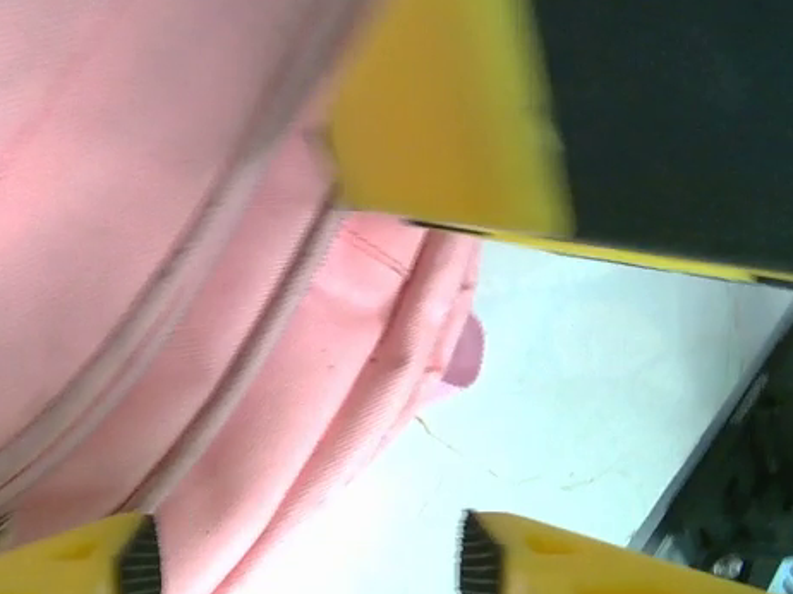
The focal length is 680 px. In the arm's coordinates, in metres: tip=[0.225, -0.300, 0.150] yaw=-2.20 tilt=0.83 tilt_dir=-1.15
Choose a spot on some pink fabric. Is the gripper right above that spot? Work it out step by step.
Pink fabric: at (67, 289)
Going straight down, the gripper lands at: (199, 517)
Gap right in the image ≈ -0.031 m
Gap up in the image ≈ 0.039 m
Image right, in the arm's axes = (cos(yaw), sin(yaw)) = (cos(-2.20), sin(-2.20)) = (-0.589, -0.808)
Image up, in the arm's axes = (-sin(yaw), cos(yaw)) = (0.808, -0.589)
Move = gap right * image right + gap up * image up = -0.031 * (-0.589, -0.808) + 0.039 * (0.808, -0.589) = (0.050, 0.002) m
New position = tip + move = (0.225, -0.300) + (0.050, 0.002) = (0.275, -0.298) m
Length of the move = sqrt(0.050^2 + 0.002^2) = 0.050 m
Lined up (within 0.02 m)? 0.050 >= 0.02, so no
